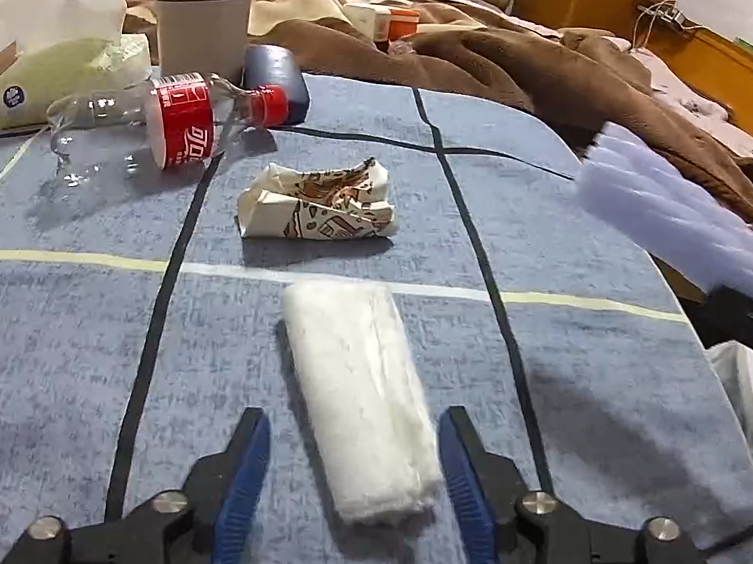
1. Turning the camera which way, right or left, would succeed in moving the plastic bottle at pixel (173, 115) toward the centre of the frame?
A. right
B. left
B
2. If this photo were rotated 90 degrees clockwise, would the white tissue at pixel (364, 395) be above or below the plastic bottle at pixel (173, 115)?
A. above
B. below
B
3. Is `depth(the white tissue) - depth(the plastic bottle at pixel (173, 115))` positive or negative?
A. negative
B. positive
A
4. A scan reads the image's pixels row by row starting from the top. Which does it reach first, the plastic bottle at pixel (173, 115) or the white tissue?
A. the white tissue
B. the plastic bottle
B
